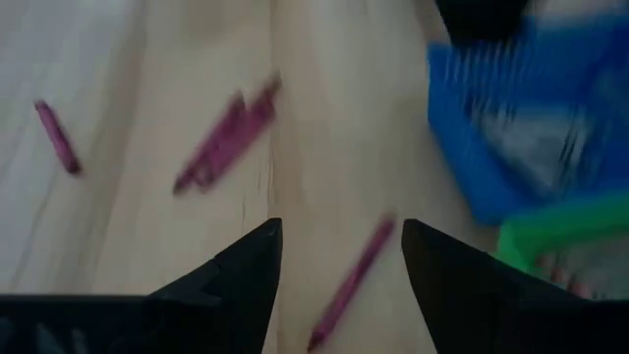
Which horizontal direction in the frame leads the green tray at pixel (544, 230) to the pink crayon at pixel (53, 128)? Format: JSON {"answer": "left"}
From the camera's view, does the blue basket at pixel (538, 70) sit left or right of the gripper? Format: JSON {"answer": "right"}
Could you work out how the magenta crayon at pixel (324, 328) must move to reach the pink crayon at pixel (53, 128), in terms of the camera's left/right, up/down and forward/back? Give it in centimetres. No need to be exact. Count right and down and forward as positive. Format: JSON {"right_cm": -21, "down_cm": -12, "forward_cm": 7}
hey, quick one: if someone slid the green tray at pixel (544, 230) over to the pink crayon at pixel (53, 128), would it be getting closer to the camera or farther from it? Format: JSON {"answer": "farther"}
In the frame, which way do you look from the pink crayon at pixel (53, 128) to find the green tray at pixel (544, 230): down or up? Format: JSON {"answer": "down"}
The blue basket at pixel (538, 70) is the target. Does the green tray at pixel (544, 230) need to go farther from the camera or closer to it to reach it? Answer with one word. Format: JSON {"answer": "farther"}
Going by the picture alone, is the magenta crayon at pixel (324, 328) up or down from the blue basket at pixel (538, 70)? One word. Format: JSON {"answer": "down"}
